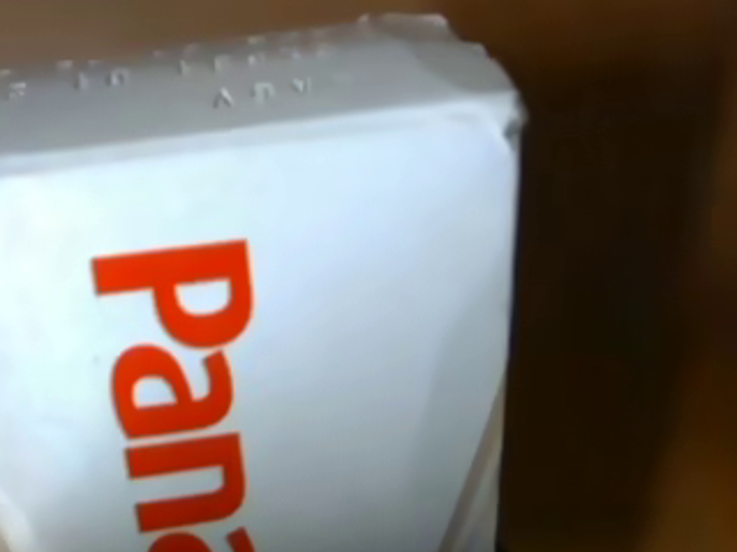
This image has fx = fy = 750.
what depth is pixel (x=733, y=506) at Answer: 172 millimetres
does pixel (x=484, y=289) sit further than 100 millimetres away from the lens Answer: no
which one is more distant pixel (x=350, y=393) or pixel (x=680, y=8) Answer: pixel (x=680, y=8)
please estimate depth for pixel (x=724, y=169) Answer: 164 millimetres
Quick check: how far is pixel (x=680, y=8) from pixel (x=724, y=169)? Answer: 33 millimetres
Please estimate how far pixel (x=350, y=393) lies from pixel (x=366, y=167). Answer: 18 millimetres
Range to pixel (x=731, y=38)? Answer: 162 millimetres
